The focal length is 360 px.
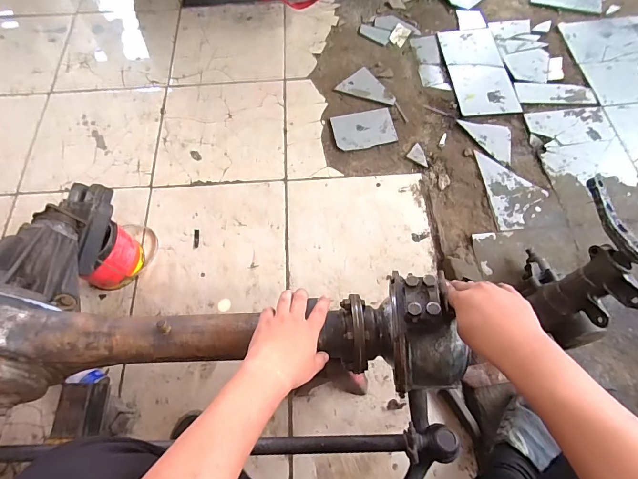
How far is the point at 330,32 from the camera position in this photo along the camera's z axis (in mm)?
1191

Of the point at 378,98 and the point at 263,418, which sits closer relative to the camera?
the point at 263,418

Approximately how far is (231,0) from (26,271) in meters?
1.125

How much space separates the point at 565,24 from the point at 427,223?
0.853 m

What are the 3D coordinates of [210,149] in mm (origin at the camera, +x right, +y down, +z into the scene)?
(-323, -268, 1063)

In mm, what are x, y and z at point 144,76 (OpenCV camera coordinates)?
(-563, -528, 1152)

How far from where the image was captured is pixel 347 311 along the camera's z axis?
570mm

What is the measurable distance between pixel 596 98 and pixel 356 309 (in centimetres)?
106.0

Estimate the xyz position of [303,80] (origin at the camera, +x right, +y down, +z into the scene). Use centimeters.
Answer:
(-4.8, -50.7, 114.0)

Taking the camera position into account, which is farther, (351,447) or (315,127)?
(315,127)

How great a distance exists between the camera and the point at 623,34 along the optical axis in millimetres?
1117

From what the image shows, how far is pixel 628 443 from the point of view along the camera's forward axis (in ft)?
0.990

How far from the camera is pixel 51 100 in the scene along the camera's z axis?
1113mm

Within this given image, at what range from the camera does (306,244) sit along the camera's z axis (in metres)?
0.964

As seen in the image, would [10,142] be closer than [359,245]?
No

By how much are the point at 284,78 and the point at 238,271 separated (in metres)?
0.643

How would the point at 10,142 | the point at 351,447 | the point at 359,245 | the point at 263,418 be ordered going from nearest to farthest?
the point at 263,418 → the point at 351,447 → the point at 359,245 → the point at 10,142

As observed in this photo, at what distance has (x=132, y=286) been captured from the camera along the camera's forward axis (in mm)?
926

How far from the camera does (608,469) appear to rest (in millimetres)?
308

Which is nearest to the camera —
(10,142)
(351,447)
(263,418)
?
(263,418)

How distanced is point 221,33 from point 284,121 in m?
0.409

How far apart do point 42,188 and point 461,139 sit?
3.999 feet

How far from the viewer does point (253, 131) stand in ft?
3.568
